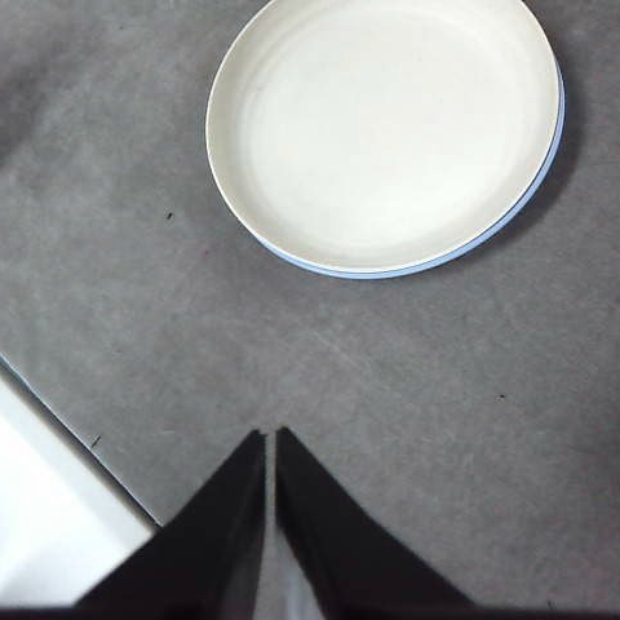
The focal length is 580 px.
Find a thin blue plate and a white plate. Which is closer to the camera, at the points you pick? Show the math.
Thin blue plate: at (463, 249), depth: about 31.0 cm
White plate: at (385, 129), depth: about 36.4 cm
Depths: 31.0 < 36.4
Answer: thin blue plate
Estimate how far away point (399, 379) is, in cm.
32.3
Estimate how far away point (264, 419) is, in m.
0.342
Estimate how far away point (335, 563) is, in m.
0.073
